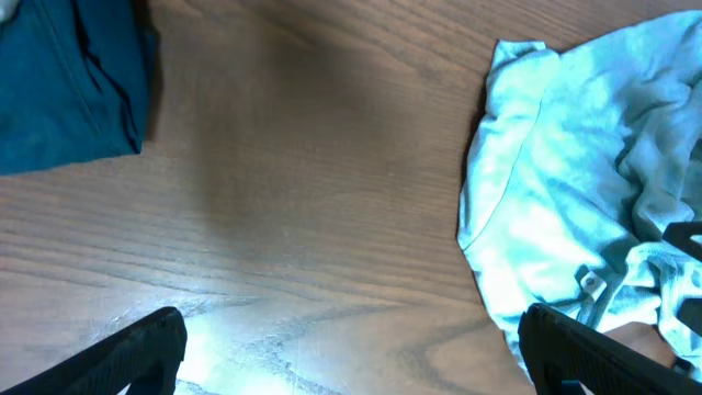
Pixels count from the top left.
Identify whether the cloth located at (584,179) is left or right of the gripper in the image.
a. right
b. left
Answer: a.
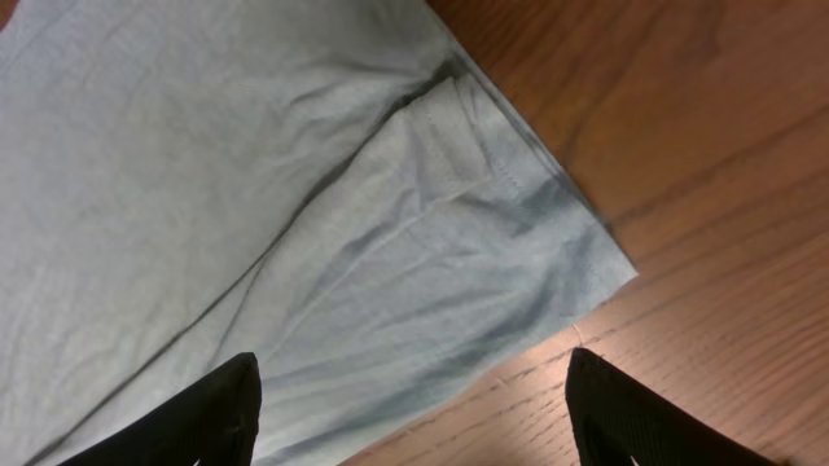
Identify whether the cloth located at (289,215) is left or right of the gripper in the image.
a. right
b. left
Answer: b.
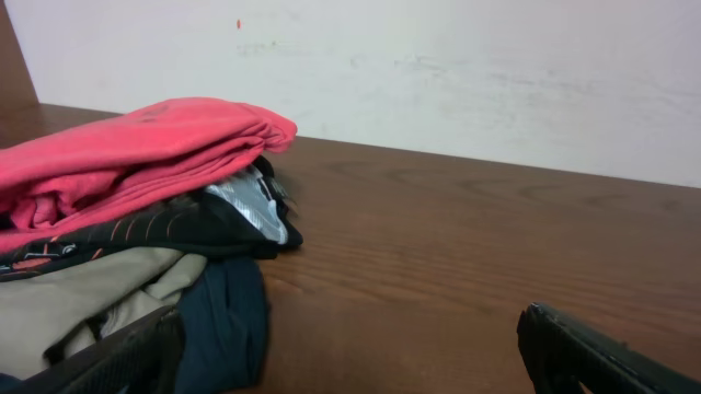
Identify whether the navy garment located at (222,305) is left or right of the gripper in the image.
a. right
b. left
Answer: b.
